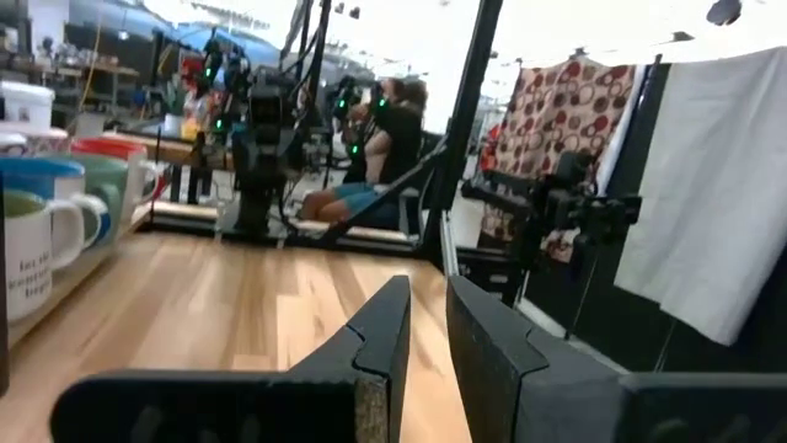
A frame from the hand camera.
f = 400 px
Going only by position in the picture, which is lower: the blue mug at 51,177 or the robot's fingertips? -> The robot's fingertips are lower in the picture.
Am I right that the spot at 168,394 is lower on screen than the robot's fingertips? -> Yep.
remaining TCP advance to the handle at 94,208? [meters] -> 0.271 meters in the pointing direction.
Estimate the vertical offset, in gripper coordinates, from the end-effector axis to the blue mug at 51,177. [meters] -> Move the gripper 0.027 meters down.
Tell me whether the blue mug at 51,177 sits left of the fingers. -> yep
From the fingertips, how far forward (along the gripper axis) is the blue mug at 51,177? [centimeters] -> Looks like 25.7 centimeters.
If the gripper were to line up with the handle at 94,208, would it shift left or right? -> Confirmed: left.
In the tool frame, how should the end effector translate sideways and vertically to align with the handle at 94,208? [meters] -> Move 0.307 meters left and 0.061 meters down.
